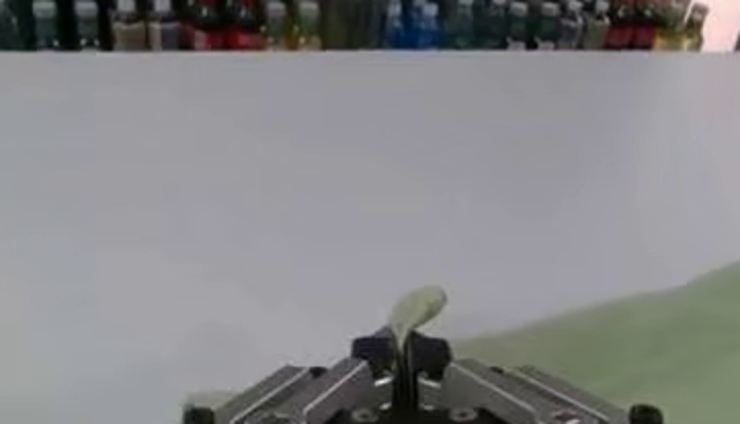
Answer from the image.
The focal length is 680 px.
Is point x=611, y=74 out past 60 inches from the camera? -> no
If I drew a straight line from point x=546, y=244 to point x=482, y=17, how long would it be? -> 45.7 inches
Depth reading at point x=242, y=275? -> 12.9 inches
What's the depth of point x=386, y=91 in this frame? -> 20.5 inches
